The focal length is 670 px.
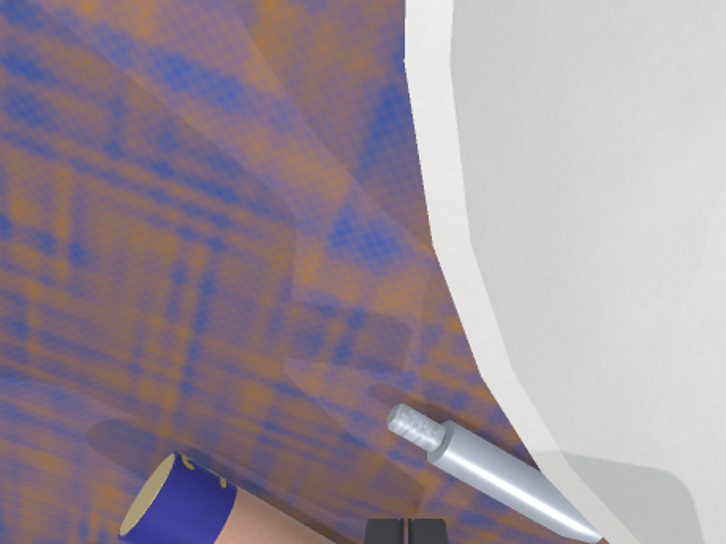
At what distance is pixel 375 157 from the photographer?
0.323ft

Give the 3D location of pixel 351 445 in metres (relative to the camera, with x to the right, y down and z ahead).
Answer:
(-0.002, 0.036, 0.142)

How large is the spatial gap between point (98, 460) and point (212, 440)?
3.5 centimetres

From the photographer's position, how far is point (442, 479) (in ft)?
0.468

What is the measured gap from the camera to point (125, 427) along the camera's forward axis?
0.155m

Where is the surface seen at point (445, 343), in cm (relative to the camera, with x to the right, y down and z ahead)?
(1.5, 1.3, 11.8)

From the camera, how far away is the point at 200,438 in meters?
0.152

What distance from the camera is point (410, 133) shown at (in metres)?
0.095

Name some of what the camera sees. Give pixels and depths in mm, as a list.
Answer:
- plug (492, 472): 125 mm

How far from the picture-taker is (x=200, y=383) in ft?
0.459

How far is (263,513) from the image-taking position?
15.3 cm

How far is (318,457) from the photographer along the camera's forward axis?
0.483 feet

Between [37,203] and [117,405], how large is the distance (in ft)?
0.170
